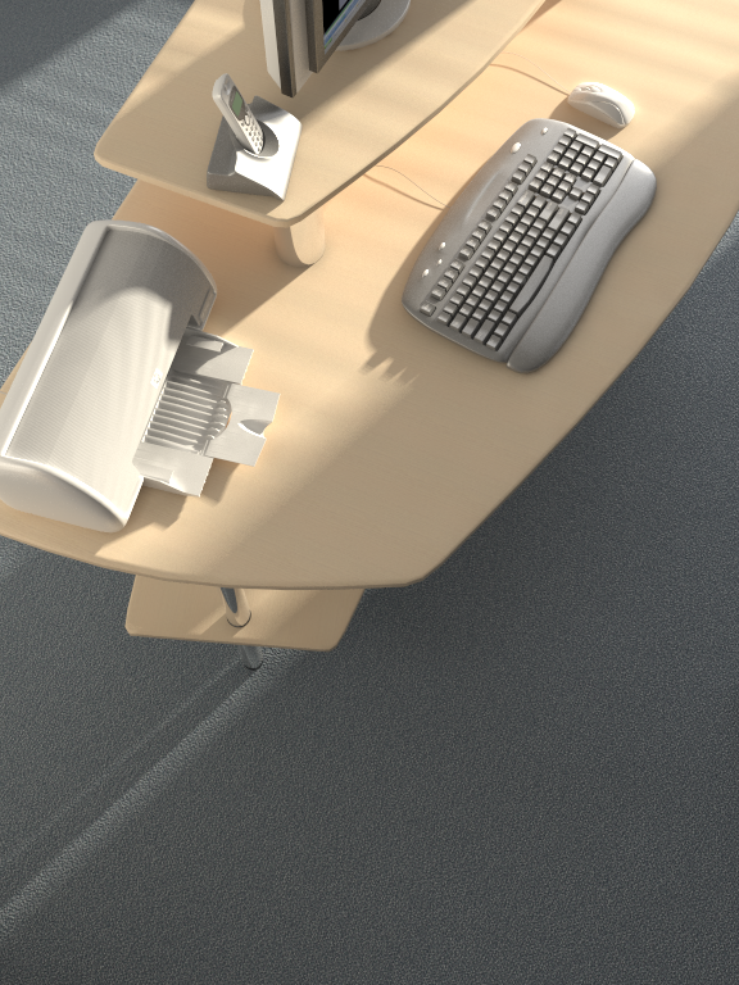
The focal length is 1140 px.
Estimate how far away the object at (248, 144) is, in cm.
165.4
